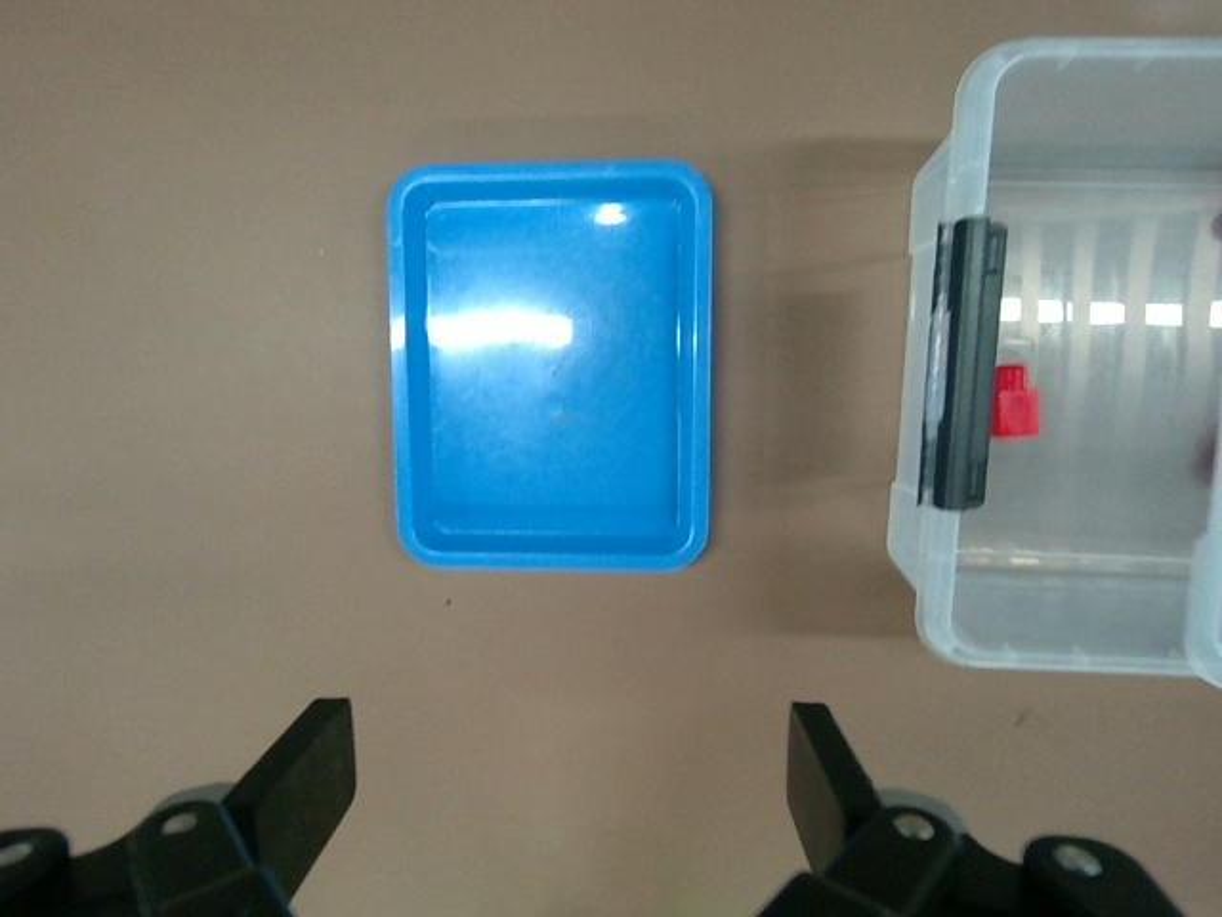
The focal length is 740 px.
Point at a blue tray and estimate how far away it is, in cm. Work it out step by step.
Pixel: (554, 323)
Edge pixels: (549, 165), (549, 566)
Span in pixels = 566 - 165 = 401 px
Physical span ≈ 32.7 cm
Depth = focal length * physical span / span in pixels = 740 * 32.7 / 401 = 60.3 cm
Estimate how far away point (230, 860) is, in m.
0.098
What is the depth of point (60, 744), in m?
0.699
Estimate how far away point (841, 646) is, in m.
0.648
